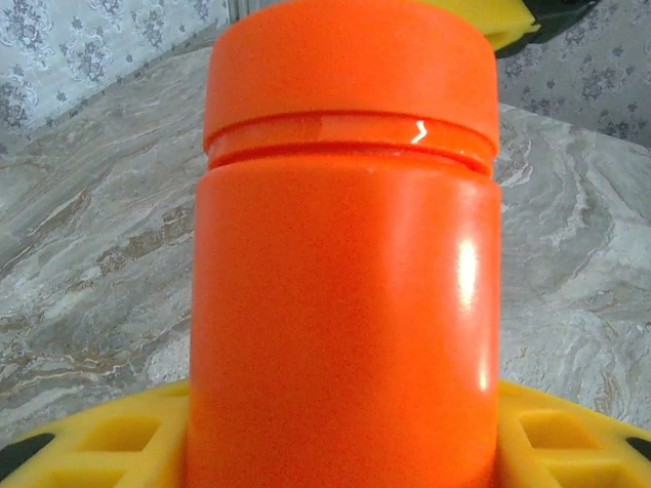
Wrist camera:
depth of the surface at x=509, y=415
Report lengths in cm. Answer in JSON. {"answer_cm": 6.6}
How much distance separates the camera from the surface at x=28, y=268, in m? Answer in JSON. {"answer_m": 0.350}
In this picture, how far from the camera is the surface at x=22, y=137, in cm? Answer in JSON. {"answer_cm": 46.0}
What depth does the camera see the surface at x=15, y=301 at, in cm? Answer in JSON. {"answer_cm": 32.8}
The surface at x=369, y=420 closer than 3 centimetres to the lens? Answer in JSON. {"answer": false}
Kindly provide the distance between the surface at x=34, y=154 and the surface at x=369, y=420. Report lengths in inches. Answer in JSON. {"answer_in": 20.7}
